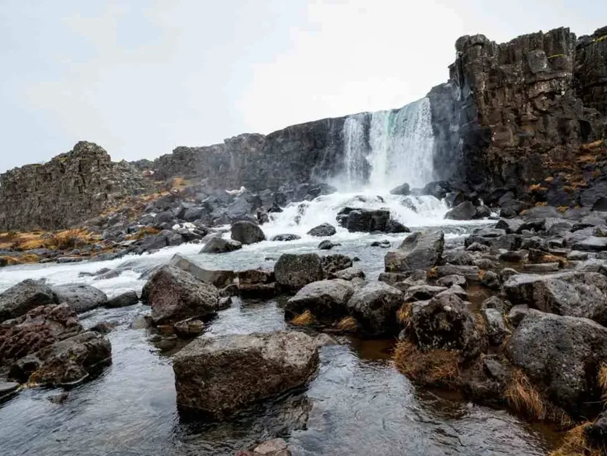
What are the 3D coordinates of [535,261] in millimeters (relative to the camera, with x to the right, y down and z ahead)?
(9229, 1311, 14652)

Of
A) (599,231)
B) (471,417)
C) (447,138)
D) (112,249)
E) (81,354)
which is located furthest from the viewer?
(447,138)

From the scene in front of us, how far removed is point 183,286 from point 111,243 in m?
32.1

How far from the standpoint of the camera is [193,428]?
19.4 ft

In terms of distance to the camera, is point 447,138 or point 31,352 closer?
point 31,352

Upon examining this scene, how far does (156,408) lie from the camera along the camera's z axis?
6656 millimetres

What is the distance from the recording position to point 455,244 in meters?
22.5

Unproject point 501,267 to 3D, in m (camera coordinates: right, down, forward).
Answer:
(7.88, 1.55, 14.69)

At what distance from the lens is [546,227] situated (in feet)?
80.1

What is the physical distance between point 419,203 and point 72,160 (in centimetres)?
6840

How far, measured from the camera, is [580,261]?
13971 millimetres

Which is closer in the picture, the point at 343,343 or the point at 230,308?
the point at 343,343

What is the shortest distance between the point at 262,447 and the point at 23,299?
37.3 ft

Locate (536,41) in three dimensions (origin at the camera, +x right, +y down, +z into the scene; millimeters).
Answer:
(27378, -21836, 43336)

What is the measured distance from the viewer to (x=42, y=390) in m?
7.64

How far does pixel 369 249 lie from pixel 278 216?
79.0 ft

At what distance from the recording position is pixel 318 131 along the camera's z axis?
73133 millimetres

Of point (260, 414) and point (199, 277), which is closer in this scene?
point (260, 414)

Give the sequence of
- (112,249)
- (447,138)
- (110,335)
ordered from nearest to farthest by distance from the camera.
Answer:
(110,335), (112,249), (447,138)

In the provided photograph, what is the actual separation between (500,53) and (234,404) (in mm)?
51030

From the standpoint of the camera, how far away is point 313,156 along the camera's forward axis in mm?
73659

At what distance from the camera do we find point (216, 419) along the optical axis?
6127mm

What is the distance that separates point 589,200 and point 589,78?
89.1ft
